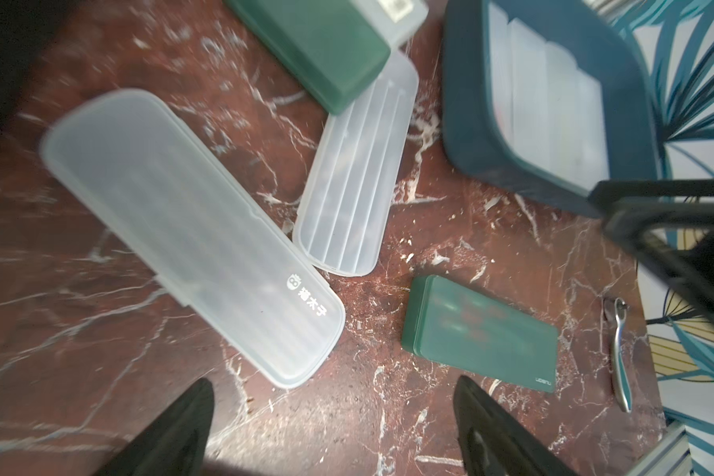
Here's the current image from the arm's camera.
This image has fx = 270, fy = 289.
the labelled frosted case near (128, 157) is the destination; in depth from the camera, the green case near (464, 331) goes closer
The horizontal direction the labelled frosted case near (128, 157) must move in the image to reach the green case near (464, 331) is right.
Considering only the image's vertical axis, the way the labelled frosted case near (128, 157) lies from the green case near (464, 331) is up.
